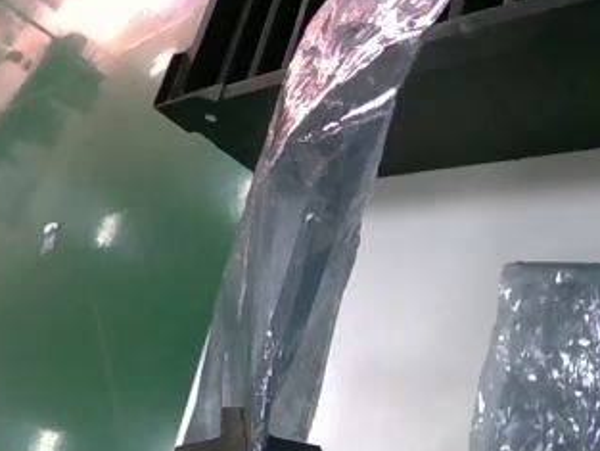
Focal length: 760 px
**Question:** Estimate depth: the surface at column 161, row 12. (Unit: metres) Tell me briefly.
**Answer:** Maybe 3.13 meters.

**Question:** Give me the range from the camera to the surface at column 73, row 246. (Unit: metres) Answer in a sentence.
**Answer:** I'd say 2.77 meters.

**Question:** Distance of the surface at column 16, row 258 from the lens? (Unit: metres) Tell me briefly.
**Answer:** Roughly 3.01 meters from the viewpoint.

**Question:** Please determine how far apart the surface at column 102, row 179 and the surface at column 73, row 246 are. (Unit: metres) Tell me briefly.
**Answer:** Best guess: 0.28 meters.

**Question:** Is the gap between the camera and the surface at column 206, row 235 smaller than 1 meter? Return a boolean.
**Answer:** false

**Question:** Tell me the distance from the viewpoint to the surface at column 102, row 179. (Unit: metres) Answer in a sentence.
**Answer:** I'd estimate 2.86 meters.

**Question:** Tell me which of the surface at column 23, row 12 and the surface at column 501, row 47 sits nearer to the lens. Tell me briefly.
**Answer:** The surface at column 501, row 47, I think.

